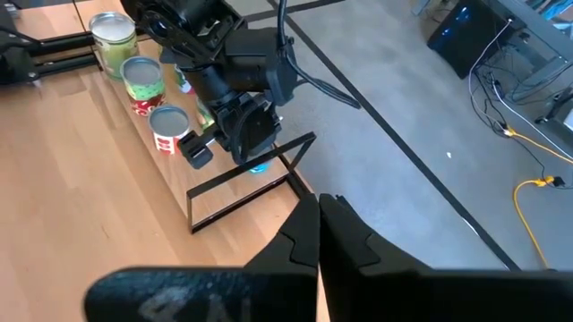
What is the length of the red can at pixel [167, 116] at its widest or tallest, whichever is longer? The object referred to as the red can at pixel [167, 116] is roughly 3.2 in long.
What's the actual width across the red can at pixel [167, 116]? A gripper closing on the red can at pixel [167, 116] needs an opening of about 2.2 in.
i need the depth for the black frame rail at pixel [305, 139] The black frame rail at pixel [305, 139] has a depth from the camera of 17.1 in.
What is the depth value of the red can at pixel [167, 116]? The z-distance from the camera to the red can at pixel [167, 116] is 18.9 in.
